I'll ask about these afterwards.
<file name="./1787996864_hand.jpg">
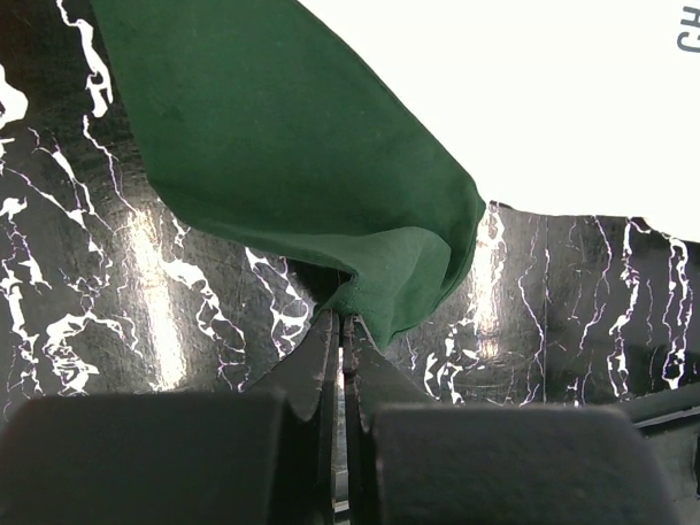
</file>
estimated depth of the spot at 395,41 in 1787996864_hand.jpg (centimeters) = 29.0
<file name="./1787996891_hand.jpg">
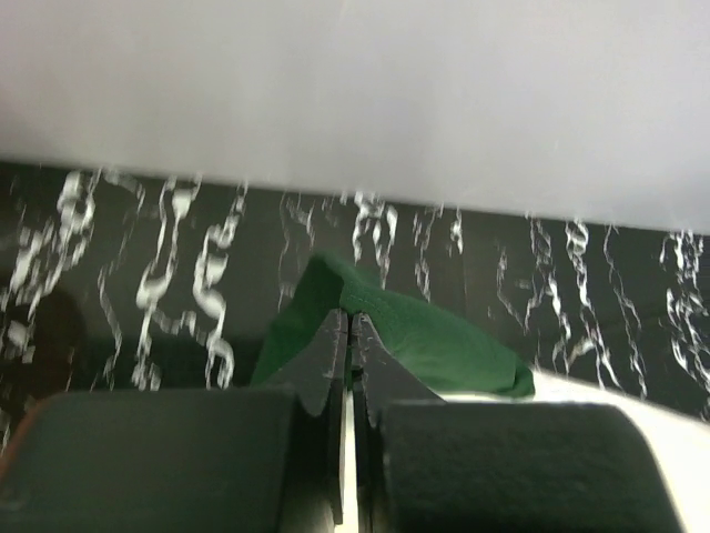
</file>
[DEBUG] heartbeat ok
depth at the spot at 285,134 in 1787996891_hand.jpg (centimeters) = 30.5
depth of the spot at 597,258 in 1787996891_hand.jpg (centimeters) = 43.2
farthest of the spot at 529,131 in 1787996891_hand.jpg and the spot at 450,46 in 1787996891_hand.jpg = spot at 529,131 in 1787996891_hand.jpg
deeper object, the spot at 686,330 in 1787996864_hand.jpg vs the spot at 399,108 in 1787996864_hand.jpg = spot at 686,330 in 1787996864_hand.jpg
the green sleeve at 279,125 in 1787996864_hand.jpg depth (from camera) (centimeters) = 27.8
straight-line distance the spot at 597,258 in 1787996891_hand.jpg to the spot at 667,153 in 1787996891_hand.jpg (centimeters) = 12.8
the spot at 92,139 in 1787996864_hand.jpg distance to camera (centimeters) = 26.4
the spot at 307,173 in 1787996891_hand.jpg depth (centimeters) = 35.5
